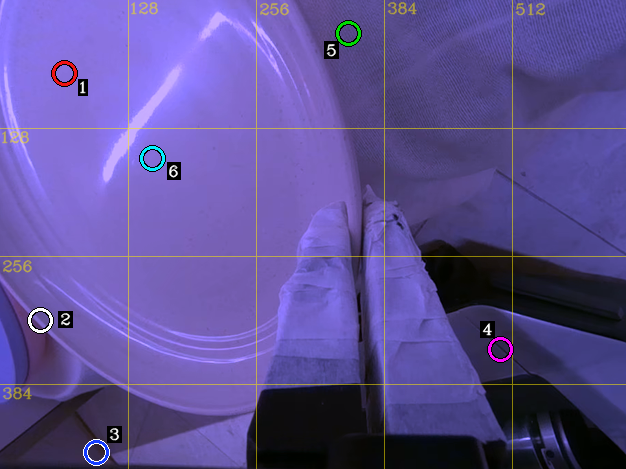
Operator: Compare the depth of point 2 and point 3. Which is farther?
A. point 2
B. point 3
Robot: B.
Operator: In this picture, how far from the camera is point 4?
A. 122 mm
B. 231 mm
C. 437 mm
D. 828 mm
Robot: C.
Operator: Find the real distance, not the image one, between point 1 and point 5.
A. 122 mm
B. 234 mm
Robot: A.
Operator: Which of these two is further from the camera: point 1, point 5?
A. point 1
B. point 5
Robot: A.
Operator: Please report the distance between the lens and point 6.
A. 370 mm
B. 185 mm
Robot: B.
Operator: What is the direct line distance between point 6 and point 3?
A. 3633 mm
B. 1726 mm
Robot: B.
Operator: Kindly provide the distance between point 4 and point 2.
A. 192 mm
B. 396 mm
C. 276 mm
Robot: B.
